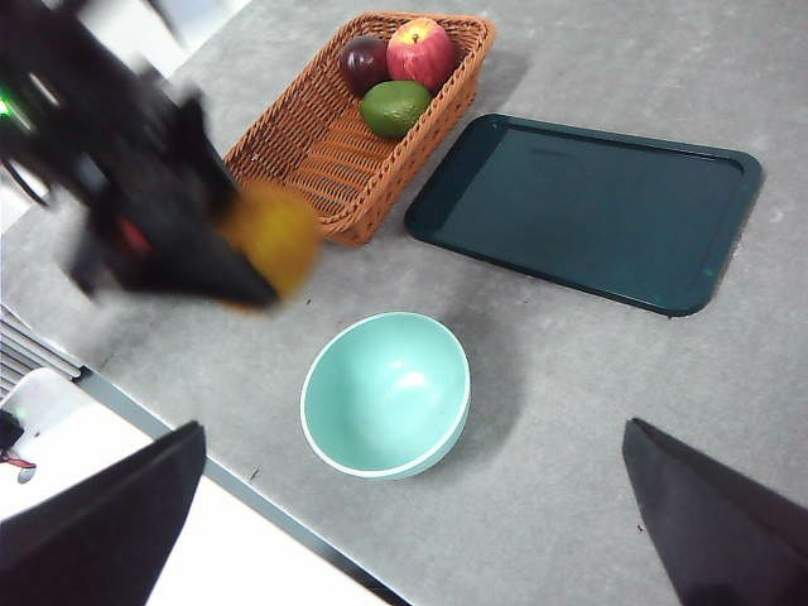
In relation to the blurred yellowish fruit at (268, 240), is the dark rectangular plate at (588, 208) right or left in the image?
Options: left | right
right

Which way in the image, up or down, should the robot move the dark rectangular plate at (588, 208) to put it at the bowl at (386, 394)?
Options: up | down
down

The blurred yellowish fruit at (268, 240) stays put while the dark rectangular plate at (588, 208) is moved to it. Is that move closer to the camera or farther from the camera?
Options: closer | farther
closer

To get to the bowl at (386, 394) in this view, which way must the dark rectangular plate at (588, 208) slide, left or right?
Options: left | right
left

